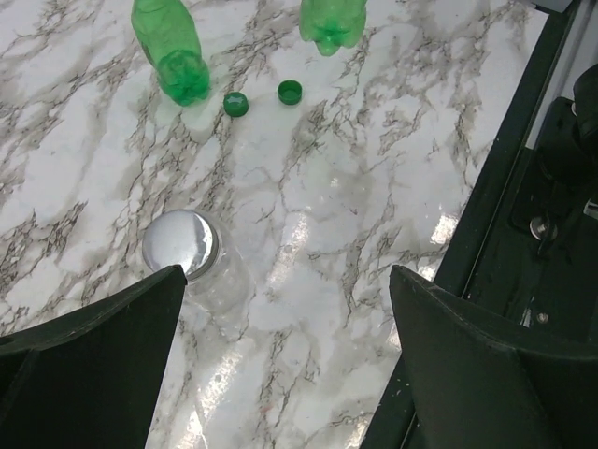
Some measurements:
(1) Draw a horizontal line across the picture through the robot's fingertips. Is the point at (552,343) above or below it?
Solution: below
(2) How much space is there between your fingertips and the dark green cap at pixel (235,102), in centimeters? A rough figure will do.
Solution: 35 cm
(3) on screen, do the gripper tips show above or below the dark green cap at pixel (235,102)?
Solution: below
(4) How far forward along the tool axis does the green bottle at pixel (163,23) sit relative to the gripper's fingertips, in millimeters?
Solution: 291 mm
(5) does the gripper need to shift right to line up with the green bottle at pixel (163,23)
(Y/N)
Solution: N
